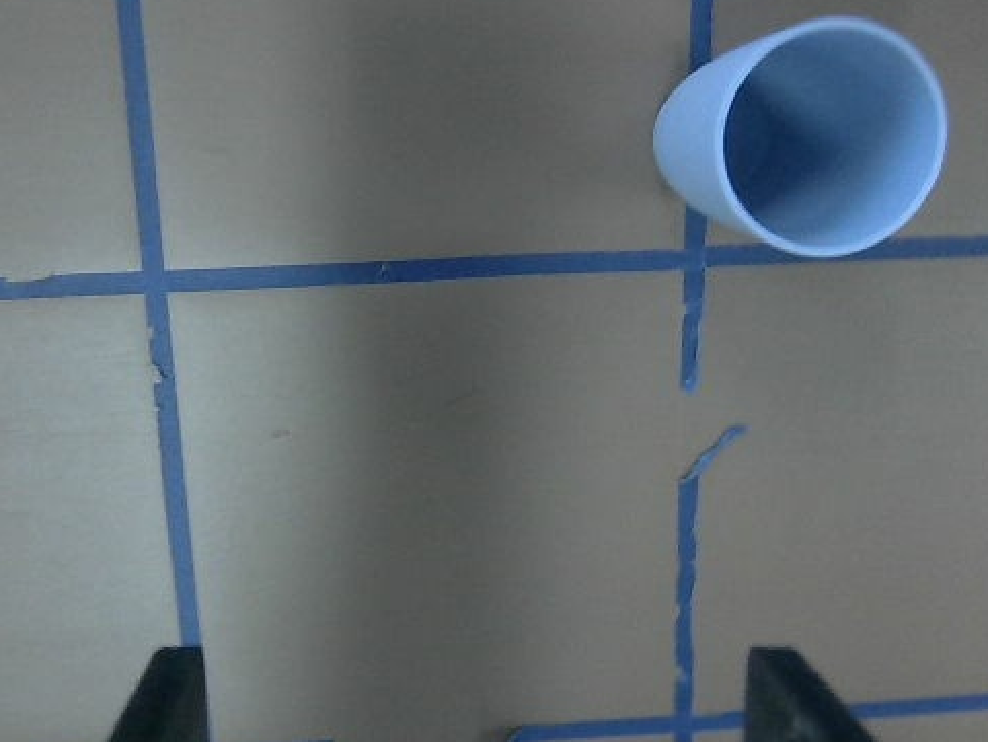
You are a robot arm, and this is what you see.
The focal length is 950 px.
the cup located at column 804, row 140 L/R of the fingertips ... right
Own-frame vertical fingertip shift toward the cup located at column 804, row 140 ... up
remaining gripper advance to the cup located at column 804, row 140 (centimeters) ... 24.2
